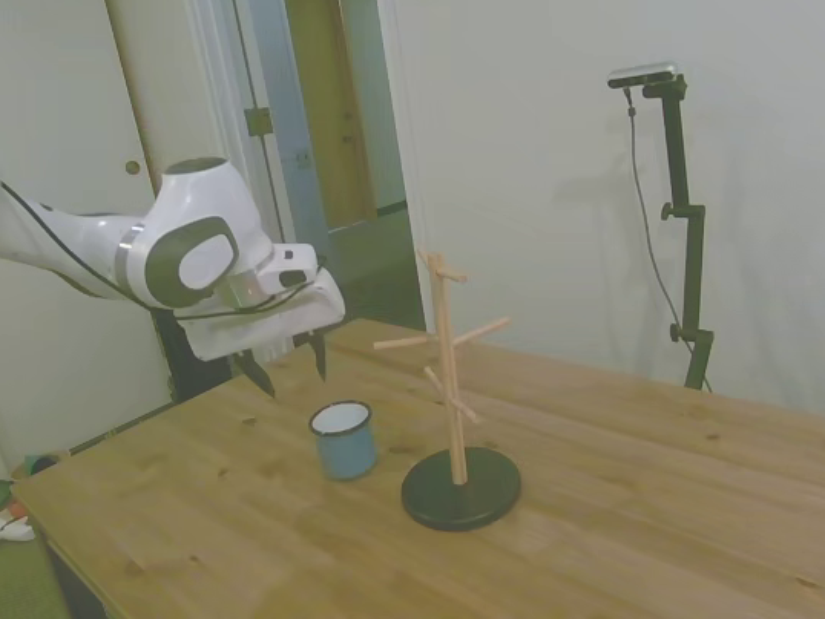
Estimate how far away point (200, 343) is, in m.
0.77
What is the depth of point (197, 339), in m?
0.77
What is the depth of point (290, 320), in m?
0.78
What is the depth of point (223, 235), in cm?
65.1
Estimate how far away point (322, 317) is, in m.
0.79
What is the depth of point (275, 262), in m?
0.74
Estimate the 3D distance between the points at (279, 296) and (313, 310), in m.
0.05
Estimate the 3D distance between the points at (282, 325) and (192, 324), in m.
0.11
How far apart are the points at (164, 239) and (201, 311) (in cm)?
17.0
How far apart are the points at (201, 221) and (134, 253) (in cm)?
7.2
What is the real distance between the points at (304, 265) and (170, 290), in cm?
16.8
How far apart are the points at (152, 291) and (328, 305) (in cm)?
23.0
